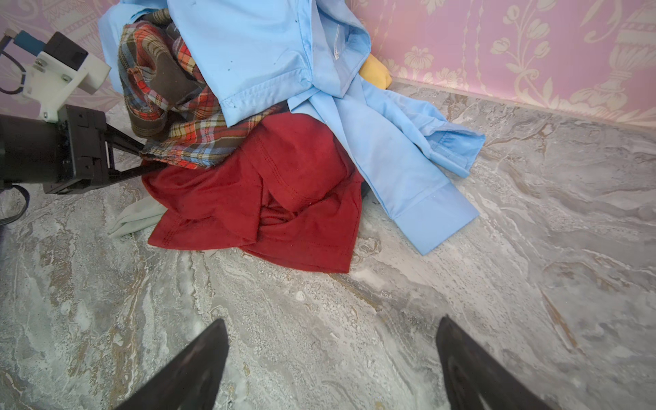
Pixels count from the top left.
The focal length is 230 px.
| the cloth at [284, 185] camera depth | 27.5 cm |
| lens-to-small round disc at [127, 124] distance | no small round disc visible |
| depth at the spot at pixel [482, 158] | 33.3 cm |
